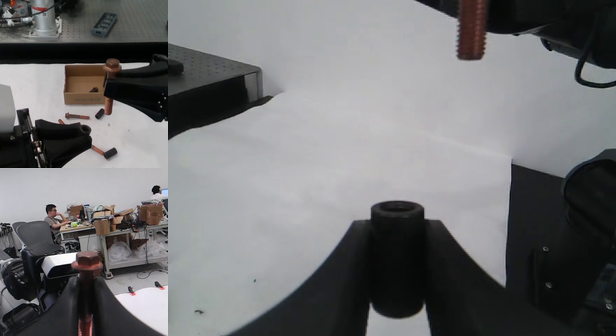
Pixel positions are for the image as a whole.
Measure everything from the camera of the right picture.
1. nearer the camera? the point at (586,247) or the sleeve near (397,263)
the sleeve near (397,263)
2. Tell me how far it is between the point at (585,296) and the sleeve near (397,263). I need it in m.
Approximately 0.401 m.
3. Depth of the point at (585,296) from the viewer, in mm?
408 mm.
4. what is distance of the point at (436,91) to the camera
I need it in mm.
Close to 743 mm.
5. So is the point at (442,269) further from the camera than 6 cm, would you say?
yes
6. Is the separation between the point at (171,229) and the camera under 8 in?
no
